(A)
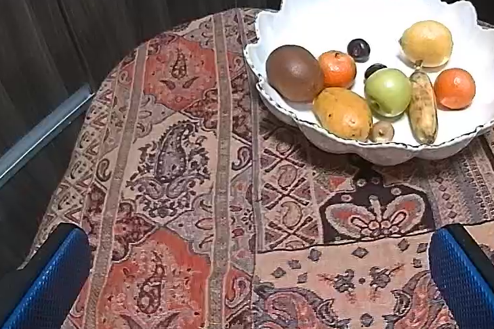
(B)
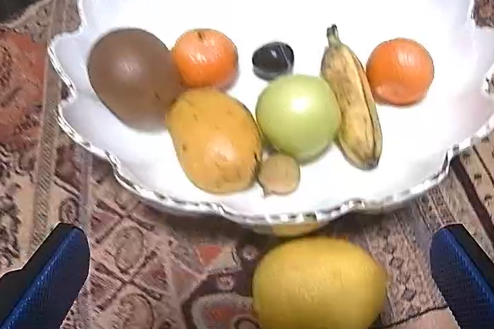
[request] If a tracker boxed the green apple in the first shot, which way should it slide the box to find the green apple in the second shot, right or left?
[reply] left
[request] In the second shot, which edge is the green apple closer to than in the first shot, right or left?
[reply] left
